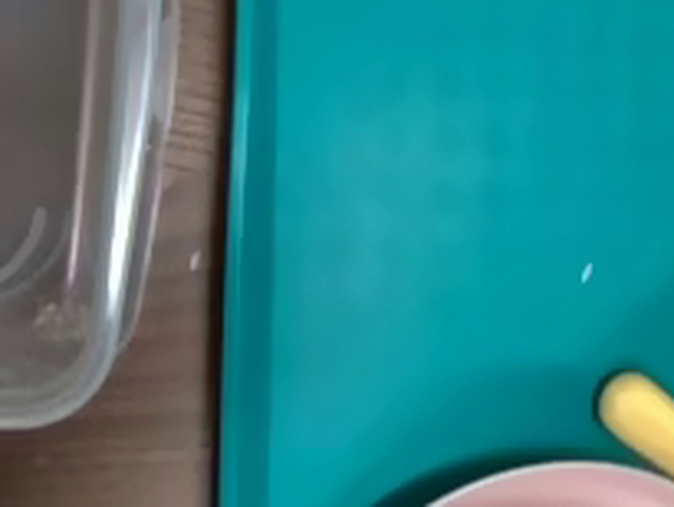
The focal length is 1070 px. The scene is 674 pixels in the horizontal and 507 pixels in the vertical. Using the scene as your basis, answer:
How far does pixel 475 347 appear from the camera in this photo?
13.95 inches

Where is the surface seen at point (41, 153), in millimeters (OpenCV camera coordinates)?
(-89, -31, 322)

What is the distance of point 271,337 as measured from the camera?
0.34 meters

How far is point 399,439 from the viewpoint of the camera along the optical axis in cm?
35.0

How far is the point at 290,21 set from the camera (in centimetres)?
33.8

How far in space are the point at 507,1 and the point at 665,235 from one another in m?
0.10

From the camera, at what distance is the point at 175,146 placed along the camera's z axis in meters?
0.33

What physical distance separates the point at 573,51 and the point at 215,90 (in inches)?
4.83

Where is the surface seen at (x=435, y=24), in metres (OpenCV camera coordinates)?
(0.032, -0.076, 0.349)

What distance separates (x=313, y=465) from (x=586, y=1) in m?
0.18

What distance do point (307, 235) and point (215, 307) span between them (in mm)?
37

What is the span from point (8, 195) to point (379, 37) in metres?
0.13

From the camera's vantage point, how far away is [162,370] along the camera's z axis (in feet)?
1.10

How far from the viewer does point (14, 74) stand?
1.050 feet

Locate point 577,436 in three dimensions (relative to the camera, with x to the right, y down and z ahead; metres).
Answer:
(0.081, 0.061, 0.363)

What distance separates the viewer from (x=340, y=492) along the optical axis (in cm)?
34.6

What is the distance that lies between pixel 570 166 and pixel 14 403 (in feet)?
0.68

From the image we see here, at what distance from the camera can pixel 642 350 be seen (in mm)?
368
